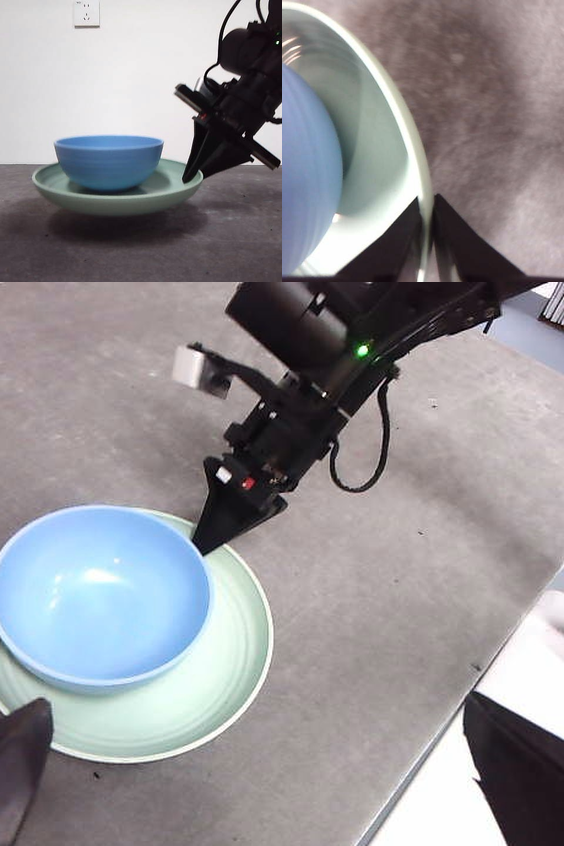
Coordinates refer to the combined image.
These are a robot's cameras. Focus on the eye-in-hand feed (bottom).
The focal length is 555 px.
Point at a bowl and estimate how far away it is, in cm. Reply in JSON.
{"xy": [98, 594], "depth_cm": 43.3}
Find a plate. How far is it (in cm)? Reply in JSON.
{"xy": [226, 662], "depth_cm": 42.9}
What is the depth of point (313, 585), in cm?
50.8
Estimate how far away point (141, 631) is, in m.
0.429
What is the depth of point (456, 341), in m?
0.898
